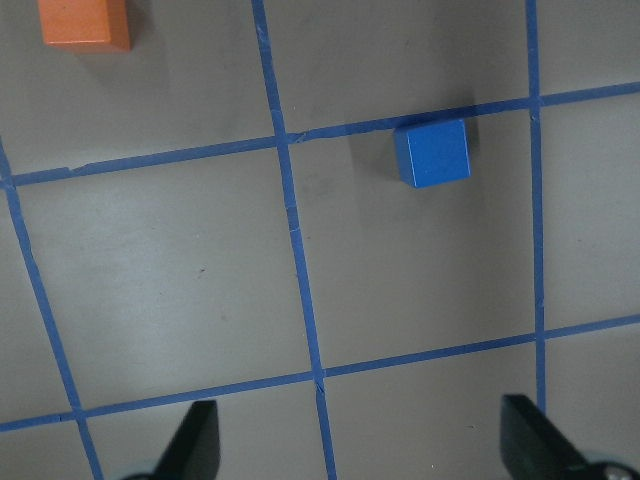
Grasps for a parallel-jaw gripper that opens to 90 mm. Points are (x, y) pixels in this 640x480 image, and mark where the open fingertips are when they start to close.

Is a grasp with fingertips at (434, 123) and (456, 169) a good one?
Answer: No

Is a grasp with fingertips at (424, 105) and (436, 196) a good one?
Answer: Yes

